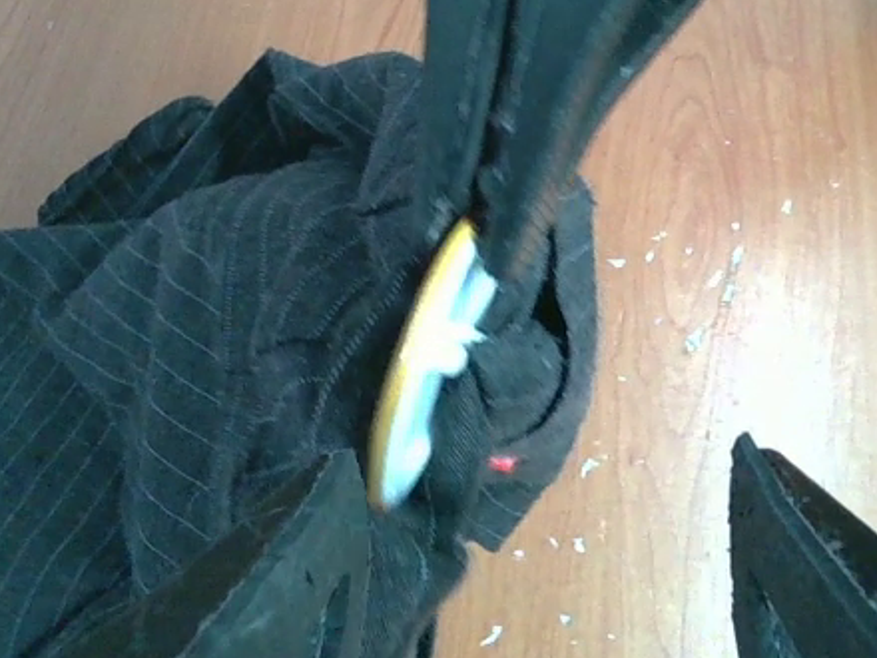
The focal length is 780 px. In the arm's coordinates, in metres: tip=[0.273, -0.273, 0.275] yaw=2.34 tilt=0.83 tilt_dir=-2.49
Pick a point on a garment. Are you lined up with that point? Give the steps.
Garment: pixel (92, 419)
Where the gripper would land if it went straight down: (471, 525)
Offset right in the picture ≈ -0.150 m
Offset up in the picture ≈ 0.038 m
Picture right, in the arm's axes = (cos(yaw), sin(yaw)) = (cos(2.34), sin(2.34)) = (-0.696, 0.718)
Picture up, in the arm's axes = (-sin(yaw), cos(yaw)) = (-0.718, -0.696)
Move = offset right × picture right + offset up × picture up = -0.150 × (-0.696, 0.718) + 0.038 × (-0.718, -0.696) = (0.077, -0.134) m
Target = tip + move = (0.273, -0.273) + (0.077, -0.134) = (0.350, -0.407) m
Length of the move = √(0.077² + (-0.134)²) = 0.155 m
Lined up (within 0.02 m)? 0.155 ≥ 0.02, so no
